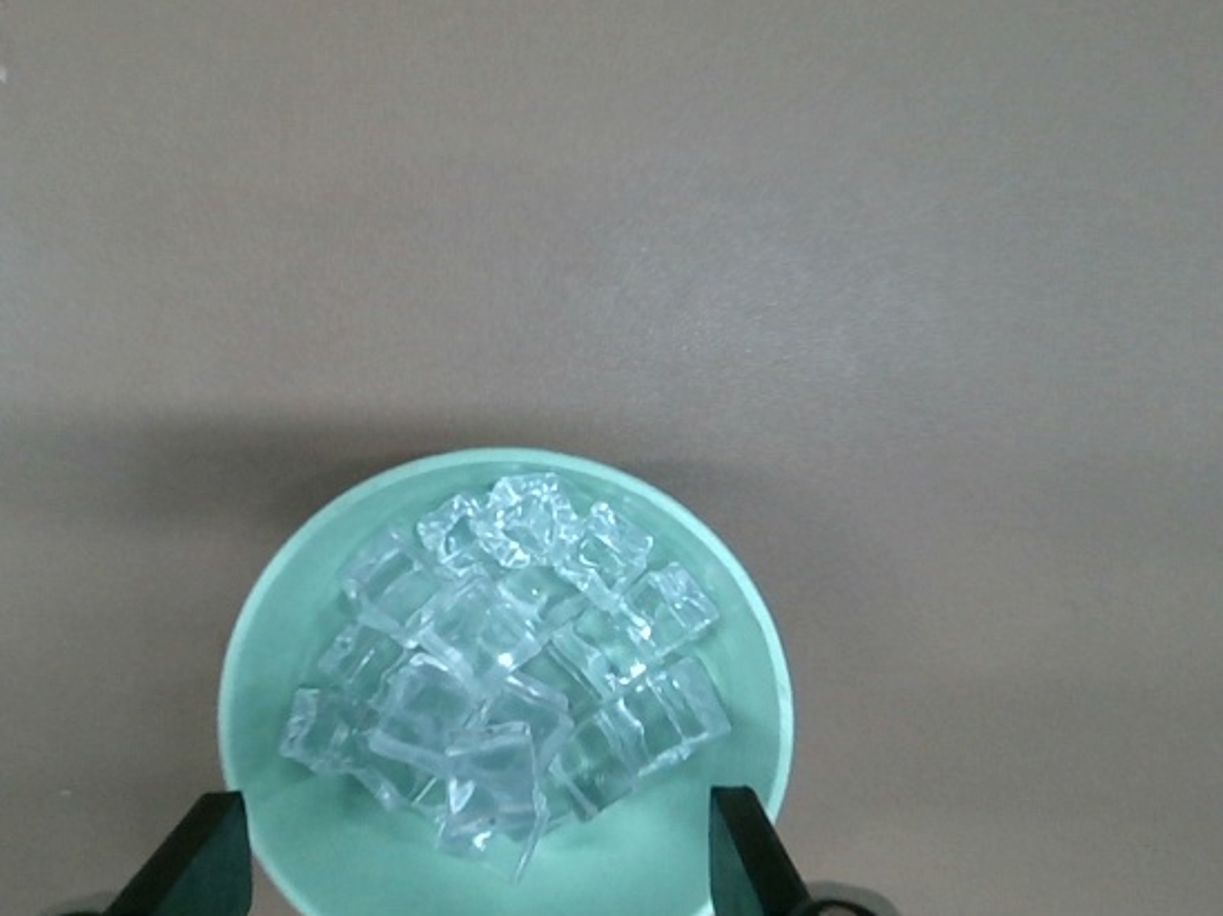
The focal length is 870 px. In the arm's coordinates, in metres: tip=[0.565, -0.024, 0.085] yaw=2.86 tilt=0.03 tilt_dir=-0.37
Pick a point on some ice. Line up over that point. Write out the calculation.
Ice: at (526, 522)
Spot straight below the gripper: (497, 702)
Offset right in the picture ≈ 0.008 m
Offset up in the picture ≈ 0.047 m
Picture right, in the arm's axes = (cos(yaw), sin(yaw)) = (cos(2.86), sin(2.86)) = (-0.961, 0.278)
Picture up, in the arm's axes = (-sin(yaw), cos(yaw)) = (-0.278, -0.961)
Move = offset right * picture right + offset up * picture up = 0.008 * (-0.961, 0.278) + 0.047 * (-0.278, -0.961) = (-0.021, -0.043) m
New position = tip + move = (0.565, -0.024) + (-0.021, -0.043) = (0.544, -0.067) m
Distance to move = sqrt((-0.021)^2 + (-0.043)^2) = 0.048 m
Lined up already (within 0.02 m)? 0.048 >= 0.02, so no
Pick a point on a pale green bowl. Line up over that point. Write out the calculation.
Pale green bowl: at (611, 894)
Spot straight below the gripper: (497, 702)
Offset right in the picture ≈ 0.029 m
Offset up in the picture ≈ -0.047 m
Picture right, in the arm's axes = (cos(yaw), sin(yaw)) = (cos(2.86), sin(2.86)) = (-0.961, 0.278)
Picture up, in the arm's axes = (-sin(yaw), cos(yaw)) = (-0.278, -0.961)
Move = offset right * picture right + offset up * picture up = 0.029 * (-0.961, 0.278) + (-0.047) * (-0.278, -0.961) = (-0.015, 0.053) m
New position = tip + move = (0.565, -0.024) + (-0.015, 0.053) = (0.550, 0.029) m
Distance to move = sqrt((-0.015)^2 + 0.053^2) = 0.055 m
Lined up already (within 0.02 m)? 0.055 >= 0.02, so no
